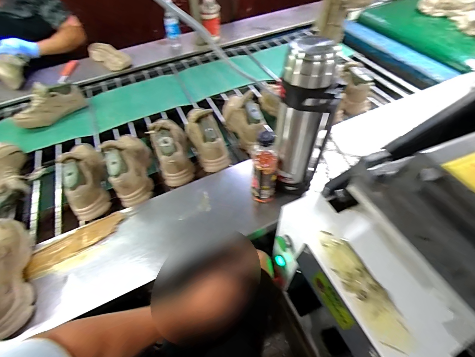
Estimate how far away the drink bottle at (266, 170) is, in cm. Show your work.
Edges: (264, 130), (264, 202)
Real size parallel to the image plane ≈ 19.1 cm
Size in the image = 202 − 130 = 72 px
Focal length ≈ 240 px
Depth = focal length × real size / size in the image = 240 × 19.1 / 72 = 63.7 cm
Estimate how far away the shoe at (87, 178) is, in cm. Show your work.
Edges: (76, 145), (93, 220)
Real size parallel to the image plane ≈ 23.4 cm
Size in the image = √((93 − 76)² + (220 − 145)²) = 77 px
Depth = focal length × real size / size in the image = 240 × 23.4 / 77 = 72.9 cm
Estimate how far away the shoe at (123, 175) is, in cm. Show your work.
Edges: (123, 135), (139, 204)
Real size parallel to the image plane ≈ 22.1 cm
Size in the image = √((139 − 123)² + (204 − 135)²) = 71 px
Depth = focal length × real size / size in the image = 240 × 22.1 / 71 = 74.7 cm
